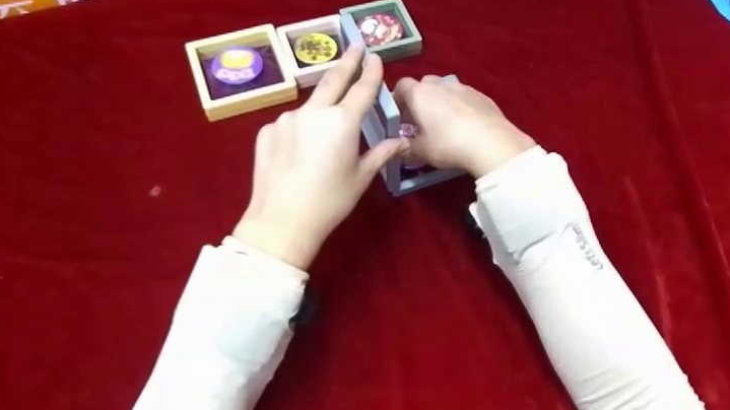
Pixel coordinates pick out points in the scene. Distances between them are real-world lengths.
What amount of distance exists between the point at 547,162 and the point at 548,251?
6.4 cm

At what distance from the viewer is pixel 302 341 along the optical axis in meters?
0.413

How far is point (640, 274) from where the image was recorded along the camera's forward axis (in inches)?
17.38

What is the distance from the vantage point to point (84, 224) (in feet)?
1.565

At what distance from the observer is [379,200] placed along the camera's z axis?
483 mm

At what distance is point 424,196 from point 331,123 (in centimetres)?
16.6

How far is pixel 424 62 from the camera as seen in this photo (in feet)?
1.859

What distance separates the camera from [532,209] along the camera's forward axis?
1.194ft

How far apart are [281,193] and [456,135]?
0.138 m

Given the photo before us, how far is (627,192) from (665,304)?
0.109m

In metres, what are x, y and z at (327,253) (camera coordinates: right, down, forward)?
(-0.031, 0.040, 0.450)

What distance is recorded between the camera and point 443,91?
1.399 feet

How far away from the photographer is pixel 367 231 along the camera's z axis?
463mm

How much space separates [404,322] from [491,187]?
130 millimetres

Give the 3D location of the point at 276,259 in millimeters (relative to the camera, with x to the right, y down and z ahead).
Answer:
(-54, 33, 330)

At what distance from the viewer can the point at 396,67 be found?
1.878ft

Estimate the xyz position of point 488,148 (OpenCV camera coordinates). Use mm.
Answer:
(89, -41, 379)
